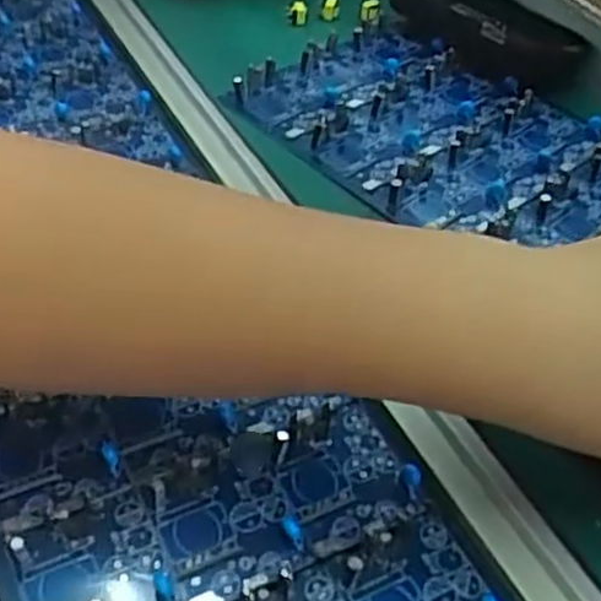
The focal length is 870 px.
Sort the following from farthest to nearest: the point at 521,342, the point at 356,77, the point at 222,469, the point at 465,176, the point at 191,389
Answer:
1. the point at 356,77
2. the point at 465,176
3. the point at 222,469
4. the point at 191,389
5. the point at 521,342

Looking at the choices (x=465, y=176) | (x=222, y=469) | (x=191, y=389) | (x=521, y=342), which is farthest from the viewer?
(x=465, y=176)

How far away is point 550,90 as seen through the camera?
0.42 metres

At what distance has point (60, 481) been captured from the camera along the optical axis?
0.941 ft

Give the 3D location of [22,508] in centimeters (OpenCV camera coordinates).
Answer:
(-8.8, 6.6, 27.9)

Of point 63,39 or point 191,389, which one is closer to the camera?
point 191,389

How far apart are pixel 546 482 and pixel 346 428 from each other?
0.07 metres

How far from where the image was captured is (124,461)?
294 mm

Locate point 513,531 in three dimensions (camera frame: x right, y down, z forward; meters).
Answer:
(0.068, 0.073, 0.278)

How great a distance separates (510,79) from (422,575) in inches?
10.25

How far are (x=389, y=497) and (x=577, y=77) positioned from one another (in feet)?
0.80

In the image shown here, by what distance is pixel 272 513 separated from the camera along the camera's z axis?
28.4 centimetres

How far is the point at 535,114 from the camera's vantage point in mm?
416

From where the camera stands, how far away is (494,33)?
44.1 centimetres

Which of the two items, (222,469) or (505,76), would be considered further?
(505,76)

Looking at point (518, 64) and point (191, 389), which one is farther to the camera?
point (518, 64)

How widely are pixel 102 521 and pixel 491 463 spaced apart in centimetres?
12.6

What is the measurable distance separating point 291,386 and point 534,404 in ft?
0.23

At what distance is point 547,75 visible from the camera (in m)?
0.42

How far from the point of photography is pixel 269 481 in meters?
0.29

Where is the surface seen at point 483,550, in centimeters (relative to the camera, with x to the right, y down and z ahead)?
(5.9, 8.0, 27.9)

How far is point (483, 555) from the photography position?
27.8cm

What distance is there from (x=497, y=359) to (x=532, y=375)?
1.0cm
